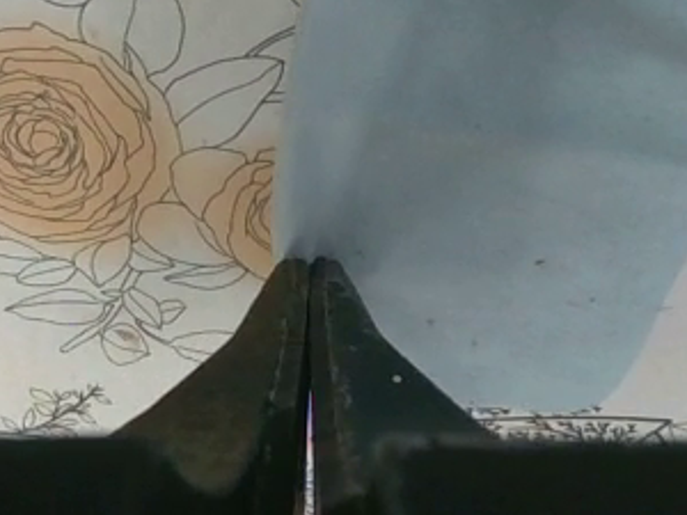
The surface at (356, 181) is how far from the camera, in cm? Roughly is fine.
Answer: Roughly 14 centimetres
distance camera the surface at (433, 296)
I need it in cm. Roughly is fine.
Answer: Roughly 15 centimetres
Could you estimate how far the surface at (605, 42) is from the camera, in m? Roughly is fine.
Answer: Roughly 0.13 metres
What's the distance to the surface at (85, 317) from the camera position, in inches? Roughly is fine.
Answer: Roughly 6 inches
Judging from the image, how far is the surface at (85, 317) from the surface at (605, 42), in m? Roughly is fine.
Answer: Roughly 0.10 metres
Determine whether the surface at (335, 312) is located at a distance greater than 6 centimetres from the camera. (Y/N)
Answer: Y
